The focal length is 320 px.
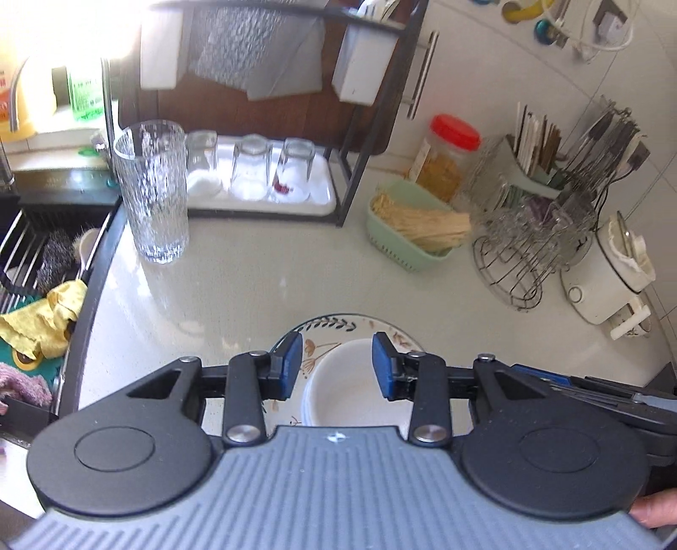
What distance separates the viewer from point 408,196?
19.47 inches

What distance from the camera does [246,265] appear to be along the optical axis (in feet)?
1.279

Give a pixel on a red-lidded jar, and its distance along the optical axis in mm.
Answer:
(449, 157), 489 mm

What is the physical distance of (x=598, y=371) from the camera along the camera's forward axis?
1.456 feet

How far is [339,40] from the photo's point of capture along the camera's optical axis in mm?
291

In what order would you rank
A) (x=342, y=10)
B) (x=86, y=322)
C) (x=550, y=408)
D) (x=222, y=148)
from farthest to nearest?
1. (x=222, y=148)
2. (x=86, y=322)
3. (x=342, y=10)
4. (x=550, y=408)

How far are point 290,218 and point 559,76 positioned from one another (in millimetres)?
605

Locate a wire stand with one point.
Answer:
(525, 254)

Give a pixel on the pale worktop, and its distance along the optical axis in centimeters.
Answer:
[262,279], 38.3 centimeters

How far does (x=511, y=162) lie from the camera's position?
1.685ft

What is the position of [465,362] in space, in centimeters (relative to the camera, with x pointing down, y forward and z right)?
(12.8, 38.6, 16.9)

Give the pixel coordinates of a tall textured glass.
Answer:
(152, 191)

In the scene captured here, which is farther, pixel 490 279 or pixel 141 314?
pixel 490 279

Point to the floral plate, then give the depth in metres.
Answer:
[322,326], 0.317 metres

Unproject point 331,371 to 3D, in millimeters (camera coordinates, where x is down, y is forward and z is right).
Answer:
(86, 250, -6)

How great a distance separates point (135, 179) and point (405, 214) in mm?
348

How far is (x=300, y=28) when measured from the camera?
253 millimetres

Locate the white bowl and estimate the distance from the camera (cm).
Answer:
(351, 381), 27.7 cm

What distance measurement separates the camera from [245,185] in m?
0.450

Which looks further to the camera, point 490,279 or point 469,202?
point 469,202

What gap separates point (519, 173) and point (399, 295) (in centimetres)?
34.4

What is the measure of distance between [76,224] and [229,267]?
306 mm

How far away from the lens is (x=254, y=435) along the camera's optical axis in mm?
59
